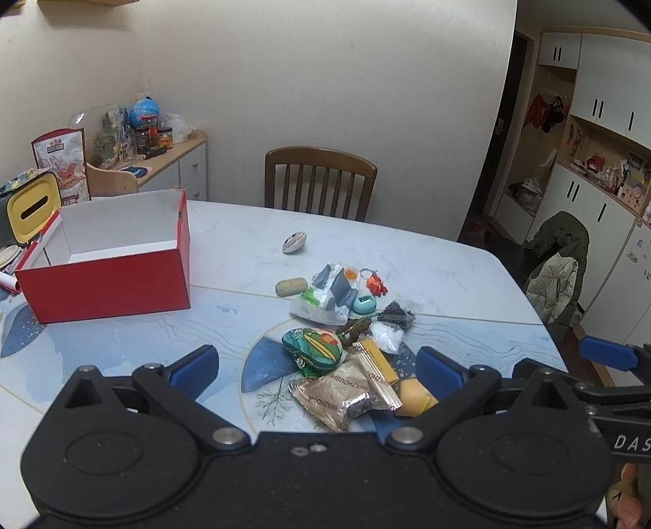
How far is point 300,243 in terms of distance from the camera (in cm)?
57.5

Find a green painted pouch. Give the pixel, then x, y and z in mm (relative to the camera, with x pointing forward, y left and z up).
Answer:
(312, 346), at (360, 9, -82)

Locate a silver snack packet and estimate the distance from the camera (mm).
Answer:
[337, 397], 313 mm

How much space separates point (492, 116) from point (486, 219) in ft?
6.77

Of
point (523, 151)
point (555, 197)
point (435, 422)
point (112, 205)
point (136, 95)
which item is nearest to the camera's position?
point (435, 422)

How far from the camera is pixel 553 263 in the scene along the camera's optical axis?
1.14 m

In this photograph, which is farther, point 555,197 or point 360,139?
point 555,197

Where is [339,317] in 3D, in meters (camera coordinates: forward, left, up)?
(0.431, -0.029, -0.055)

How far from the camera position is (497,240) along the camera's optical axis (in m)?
1.59

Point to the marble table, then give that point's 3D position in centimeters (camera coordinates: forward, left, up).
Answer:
[427, 260], at (64.1, -23.9, 3.9)

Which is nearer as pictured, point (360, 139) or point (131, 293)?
point (131, 293)

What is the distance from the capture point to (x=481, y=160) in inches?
48.79

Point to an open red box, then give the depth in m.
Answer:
[109, 280], 0.350 m

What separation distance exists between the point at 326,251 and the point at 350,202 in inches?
29.25

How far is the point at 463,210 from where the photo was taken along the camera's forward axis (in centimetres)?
140.6

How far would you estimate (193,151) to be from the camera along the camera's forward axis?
1.09 meters

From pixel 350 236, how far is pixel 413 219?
2.952 ft

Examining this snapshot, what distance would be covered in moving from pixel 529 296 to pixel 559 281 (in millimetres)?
184

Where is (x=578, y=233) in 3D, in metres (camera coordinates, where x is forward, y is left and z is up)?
(1.095, -1.299, 0.223)

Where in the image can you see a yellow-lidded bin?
(29,203)

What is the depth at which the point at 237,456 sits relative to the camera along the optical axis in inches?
2.14

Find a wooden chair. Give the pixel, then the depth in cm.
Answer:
[320, 157], 117.5 cm

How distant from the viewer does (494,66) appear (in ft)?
3.12
